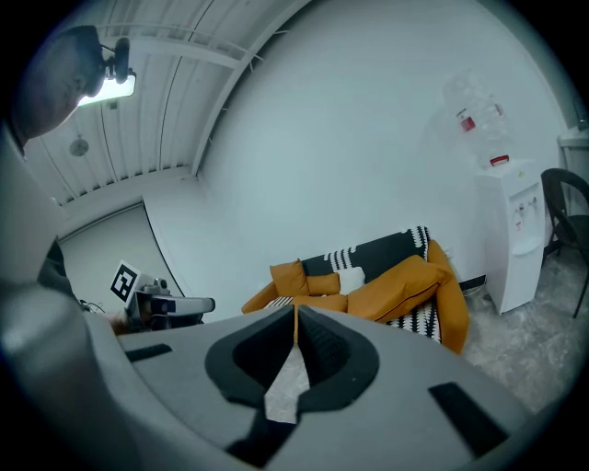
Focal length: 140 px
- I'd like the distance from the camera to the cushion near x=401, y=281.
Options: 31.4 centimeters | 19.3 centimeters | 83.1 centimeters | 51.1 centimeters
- 51.1 centimeters
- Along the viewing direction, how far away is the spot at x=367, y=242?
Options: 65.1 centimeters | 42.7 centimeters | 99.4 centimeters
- 99.4 centimeters
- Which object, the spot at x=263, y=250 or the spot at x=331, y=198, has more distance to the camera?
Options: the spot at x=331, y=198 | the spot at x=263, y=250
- the spot at x=263, y=250
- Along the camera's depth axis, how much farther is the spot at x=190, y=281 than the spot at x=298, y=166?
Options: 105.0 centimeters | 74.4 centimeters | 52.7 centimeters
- 52.7 centimeters
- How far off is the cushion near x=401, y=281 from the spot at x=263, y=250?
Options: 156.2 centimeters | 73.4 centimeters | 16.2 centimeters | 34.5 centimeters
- 156.2 centimeters
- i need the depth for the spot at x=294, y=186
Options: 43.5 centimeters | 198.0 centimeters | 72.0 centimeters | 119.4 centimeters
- 119.4 centimeters
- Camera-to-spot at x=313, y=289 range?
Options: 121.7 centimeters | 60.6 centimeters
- 121.7 centimeters
